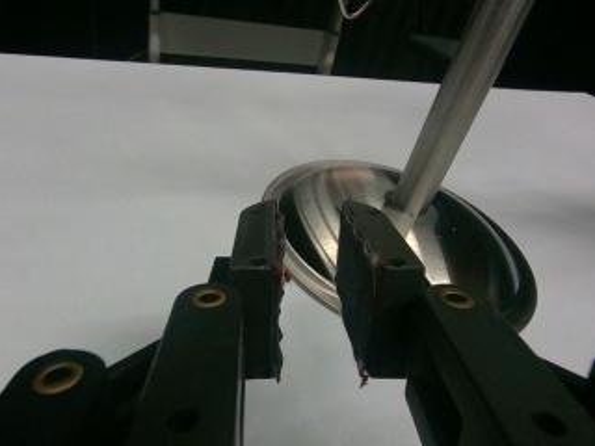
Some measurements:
1. distance from the surface at <101, 168> to the surface at <263, 350>? A rough figure will do. Reply in plain English.
approx 18 centimetres
2. distance from the surface at <357, 422> to the surface at <39, 93>? A rough figure will do. Reply in plain English.
approx 29 centimetres
3. distance from the surface at <443, 411> to the surface at <289, 134>? A rough figure will do. Reply in plain English.
approx 26 centimetres
4. The surface at <289, 134> vs the surface at <263, 350>, which is nearer the lens? Reply in plain English.
the surface at <263, 350>
5. Range to the surface at <39, 93>? A rough figure will do. Reply in plain English.
27 centimetres or so.
6. Which is at a greater distance from the camera, the surface at <357, 422> or the surface at <538, 209>? Reply in plain English.
The surface at <538, 209>.
7. I need to know which is nearer the camera, the surface at <101, 168> or the surface at <443, 411>. Reply in plain English.
Should be the surface at <443, 411>.
